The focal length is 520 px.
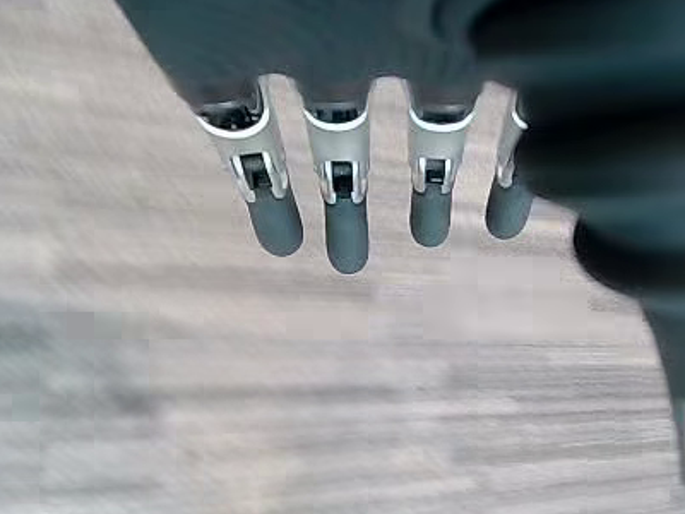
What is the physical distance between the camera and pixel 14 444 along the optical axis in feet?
1.484

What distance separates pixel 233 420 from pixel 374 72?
18.48 inches

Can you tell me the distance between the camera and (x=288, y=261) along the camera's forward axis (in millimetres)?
544

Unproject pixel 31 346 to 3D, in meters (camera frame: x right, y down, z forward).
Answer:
(-0.271, 0.081, 0.469)

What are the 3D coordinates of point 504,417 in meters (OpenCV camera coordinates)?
(0.200, 0.196, 0.600)

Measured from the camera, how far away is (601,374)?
25.84 inches

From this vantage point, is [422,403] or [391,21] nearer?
[391,21]

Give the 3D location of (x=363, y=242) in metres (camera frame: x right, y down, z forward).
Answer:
(0.008, -0.005, 0.171)

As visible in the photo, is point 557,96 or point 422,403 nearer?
point 557,96

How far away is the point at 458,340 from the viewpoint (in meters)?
0.595

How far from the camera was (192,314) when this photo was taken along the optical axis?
509mm

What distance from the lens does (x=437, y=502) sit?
55.8 centimetres

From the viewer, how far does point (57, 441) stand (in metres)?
0.461

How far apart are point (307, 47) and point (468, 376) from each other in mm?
558

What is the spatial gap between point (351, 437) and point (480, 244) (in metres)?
0.277

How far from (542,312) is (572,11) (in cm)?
63.9

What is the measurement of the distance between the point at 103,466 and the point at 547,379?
19.96 inches

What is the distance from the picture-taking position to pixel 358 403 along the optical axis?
0.546m

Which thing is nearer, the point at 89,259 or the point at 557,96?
the point at 557,96

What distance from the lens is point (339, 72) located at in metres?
0.091

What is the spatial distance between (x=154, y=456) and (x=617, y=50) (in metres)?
0.518
